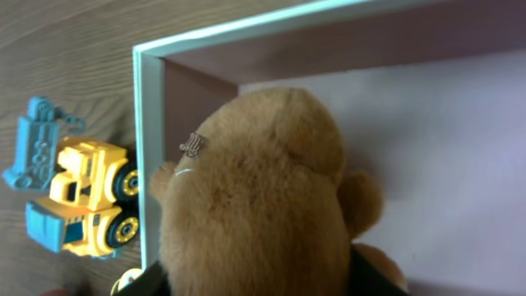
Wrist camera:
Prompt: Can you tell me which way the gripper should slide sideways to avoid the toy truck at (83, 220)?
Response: right

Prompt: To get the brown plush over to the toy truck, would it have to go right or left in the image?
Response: left

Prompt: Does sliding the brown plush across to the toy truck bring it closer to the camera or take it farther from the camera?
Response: farther

